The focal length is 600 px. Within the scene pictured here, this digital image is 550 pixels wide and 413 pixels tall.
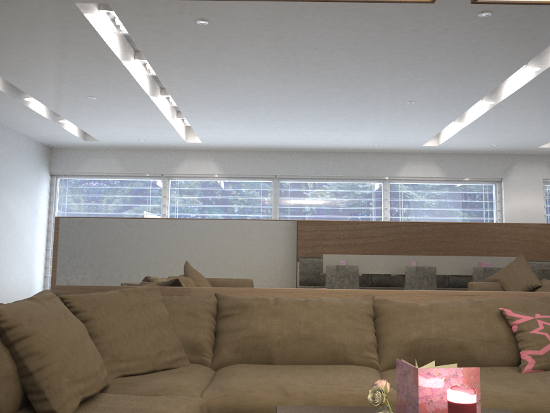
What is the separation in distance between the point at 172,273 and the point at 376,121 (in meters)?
4.97

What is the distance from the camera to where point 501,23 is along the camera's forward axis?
166 inches

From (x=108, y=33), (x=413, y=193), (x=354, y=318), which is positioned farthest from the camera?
(x=413, y=193)

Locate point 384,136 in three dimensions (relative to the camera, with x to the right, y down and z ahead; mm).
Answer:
(1499, -958, 8207)

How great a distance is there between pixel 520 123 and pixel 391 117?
163 cm

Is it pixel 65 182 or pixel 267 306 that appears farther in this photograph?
pixel 65 182

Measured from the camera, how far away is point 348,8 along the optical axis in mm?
3997

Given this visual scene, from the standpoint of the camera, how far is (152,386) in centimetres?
205

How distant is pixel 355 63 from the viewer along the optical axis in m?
5.12

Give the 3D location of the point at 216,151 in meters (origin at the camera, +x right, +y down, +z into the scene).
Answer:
(-0.91, -0.86, 9.44)

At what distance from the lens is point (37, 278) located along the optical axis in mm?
9116

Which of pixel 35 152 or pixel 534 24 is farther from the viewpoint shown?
pixel 35 152

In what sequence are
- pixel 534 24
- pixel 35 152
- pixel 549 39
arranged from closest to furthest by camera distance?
1. pixel 534 24
2. pixel 549 39
3. pixel 35 152

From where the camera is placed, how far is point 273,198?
9.50 metres

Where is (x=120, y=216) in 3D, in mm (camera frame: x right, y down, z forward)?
(-2433, 152, 9537)

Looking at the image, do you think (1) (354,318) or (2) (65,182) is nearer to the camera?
(1) (354,318)

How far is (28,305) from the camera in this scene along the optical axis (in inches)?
70.8

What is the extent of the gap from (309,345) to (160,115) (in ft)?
17.1

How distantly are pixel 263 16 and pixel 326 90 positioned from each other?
76.6 inches

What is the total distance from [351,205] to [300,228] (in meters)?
6.75

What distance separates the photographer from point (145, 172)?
9.43 metres

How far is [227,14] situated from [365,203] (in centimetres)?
582

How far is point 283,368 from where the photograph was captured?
239 centimetres
